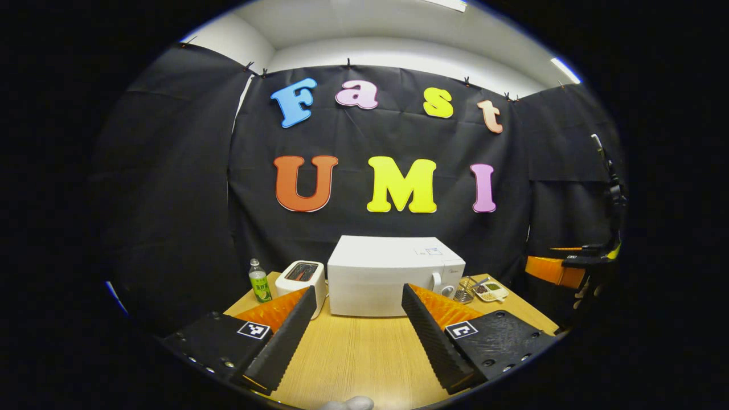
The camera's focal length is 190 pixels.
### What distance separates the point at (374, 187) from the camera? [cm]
Around 82 cm

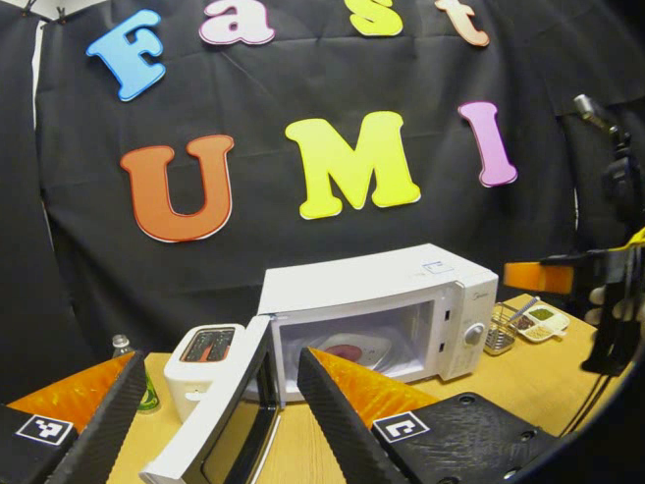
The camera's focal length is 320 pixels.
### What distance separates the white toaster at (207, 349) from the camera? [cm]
Around 47 cm

